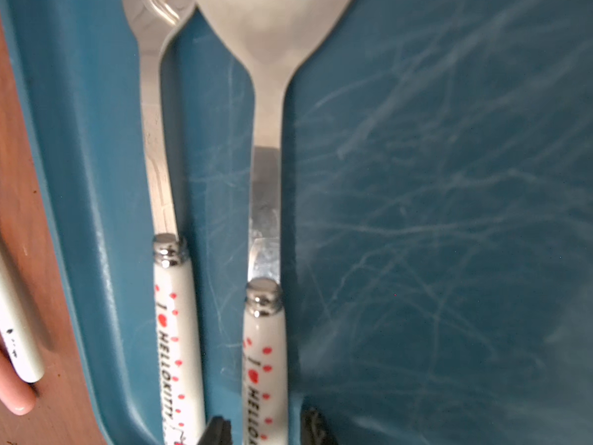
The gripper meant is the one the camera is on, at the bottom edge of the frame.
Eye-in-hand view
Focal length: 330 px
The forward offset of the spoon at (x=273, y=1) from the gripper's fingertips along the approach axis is 0.8 centimeters.
